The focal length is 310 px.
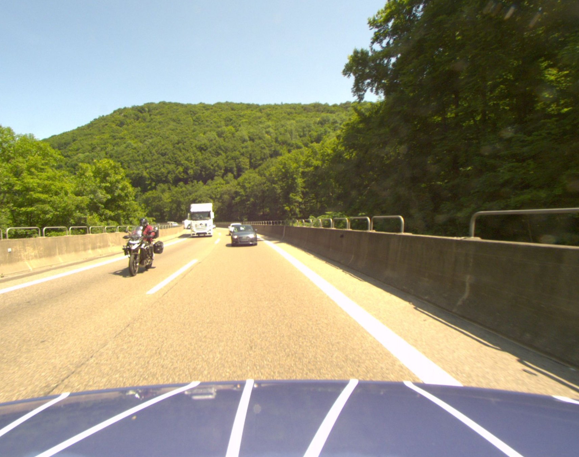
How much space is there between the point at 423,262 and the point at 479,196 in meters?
18.6

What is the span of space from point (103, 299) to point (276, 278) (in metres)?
4.43

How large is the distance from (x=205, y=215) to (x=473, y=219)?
86.7 ft

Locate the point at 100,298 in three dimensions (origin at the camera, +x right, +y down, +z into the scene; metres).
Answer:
(-4.37, 1.62, 6.58)

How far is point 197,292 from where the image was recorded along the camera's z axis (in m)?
7.14

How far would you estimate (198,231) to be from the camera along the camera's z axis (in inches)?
1345

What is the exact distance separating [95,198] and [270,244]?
1817 cm

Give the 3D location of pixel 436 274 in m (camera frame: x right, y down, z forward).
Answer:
(2.47, 0.79, 5.66)

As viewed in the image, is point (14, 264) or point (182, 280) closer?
point (182, 280)

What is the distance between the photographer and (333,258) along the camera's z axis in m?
11.4

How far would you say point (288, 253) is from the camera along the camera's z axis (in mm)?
14902

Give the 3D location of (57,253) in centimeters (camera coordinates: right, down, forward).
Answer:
(-972, 104, 1170)

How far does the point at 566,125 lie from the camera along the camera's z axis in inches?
700

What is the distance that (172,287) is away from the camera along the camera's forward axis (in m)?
7.84

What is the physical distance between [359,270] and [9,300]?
886cm

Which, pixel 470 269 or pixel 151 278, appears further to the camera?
pixel 151 278

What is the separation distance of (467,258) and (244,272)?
6.70 m

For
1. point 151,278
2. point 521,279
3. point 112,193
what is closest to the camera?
point 521,279

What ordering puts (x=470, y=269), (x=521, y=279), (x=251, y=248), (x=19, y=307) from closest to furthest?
(x=521, y=279)
(x=470, y=269)
(x=19, y=307)
(x=251, y=248)

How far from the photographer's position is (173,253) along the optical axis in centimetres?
1676

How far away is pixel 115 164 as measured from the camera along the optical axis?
2940 centimetres

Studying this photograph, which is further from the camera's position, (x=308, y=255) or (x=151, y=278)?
(x=308, y=255)

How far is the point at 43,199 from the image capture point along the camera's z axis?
747 inches
